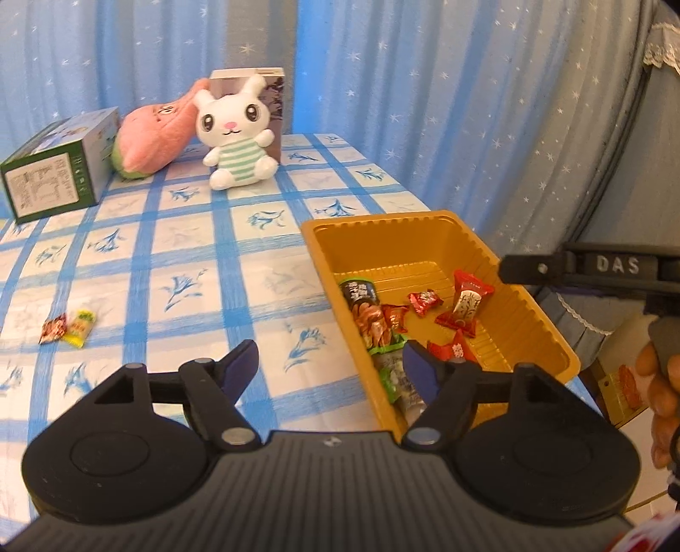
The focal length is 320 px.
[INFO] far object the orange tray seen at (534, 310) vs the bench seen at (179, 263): the bench
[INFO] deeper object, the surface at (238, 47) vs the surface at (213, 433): the surface at (238, 47)
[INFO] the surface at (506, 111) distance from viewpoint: 0.787 meters
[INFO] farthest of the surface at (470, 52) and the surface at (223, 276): the surface at (470, 52)
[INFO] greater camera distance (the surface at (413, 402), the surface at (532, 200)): the surface at (532, 200)
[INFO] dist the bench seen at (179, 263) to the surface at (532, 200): 1.178 meters
